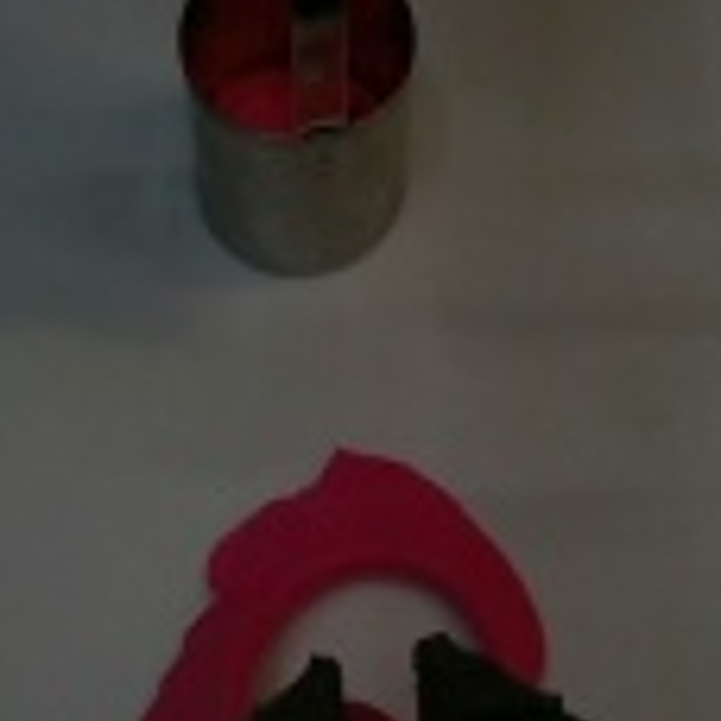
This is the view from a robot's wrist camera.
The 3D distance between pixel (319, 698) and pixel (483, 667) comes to 2.2 cm.
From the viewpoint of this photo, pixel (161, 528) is 20.3 cm away.
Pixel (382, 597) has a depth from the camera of 19.0 cm.
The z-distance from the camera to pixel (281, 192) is 22.5 cm.
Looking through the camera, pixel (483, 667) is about 12.8 cm away.
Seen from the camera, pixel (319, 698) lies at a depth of 12.2 cm.
